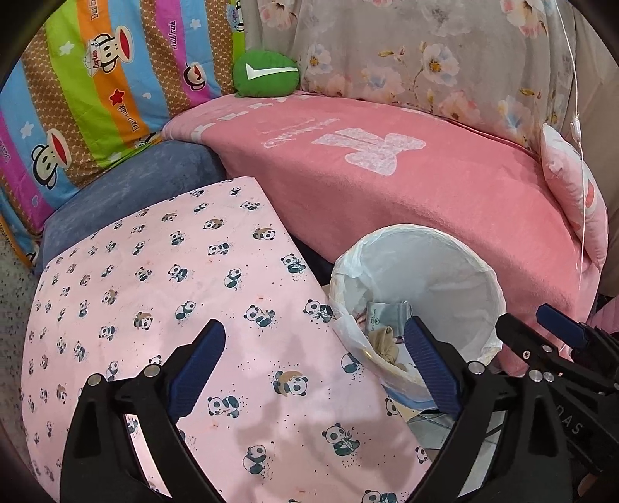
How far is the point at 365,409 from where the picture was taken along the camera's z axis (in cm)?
19.3

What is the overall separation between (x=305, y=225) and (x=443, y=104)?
754 mm

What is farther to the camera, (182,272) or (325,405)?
(182,272)

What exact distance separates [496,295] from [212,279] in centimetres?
39.8

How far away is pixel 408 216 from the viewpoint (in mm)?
382

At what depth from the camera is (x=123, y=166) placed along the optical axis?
0.680 m

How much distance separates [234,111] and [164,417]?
3.283ft

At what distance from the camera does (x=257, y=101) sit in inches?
34.14

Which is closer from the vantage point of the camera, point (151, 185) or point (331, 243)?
point (331, 243)

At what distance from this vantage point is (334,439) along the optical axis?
0.173 m

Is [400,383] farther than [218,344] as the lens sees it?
Yes

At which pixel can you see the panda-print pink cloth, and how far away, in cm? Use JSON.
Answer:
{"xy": [155, 279], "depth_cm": 30.1}

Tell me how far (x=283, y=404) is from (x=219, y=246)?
0.246 metres

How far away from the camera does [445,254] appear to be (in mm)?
351

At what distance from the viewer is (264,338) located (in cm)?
24.8

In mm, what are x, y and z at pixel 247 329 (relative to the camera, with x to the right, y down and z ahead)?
(-77, 86, 256)

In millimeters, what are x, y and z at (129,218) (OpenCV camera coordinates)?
(-417, -79, 411)

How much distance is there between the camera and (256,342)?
0.802 feet
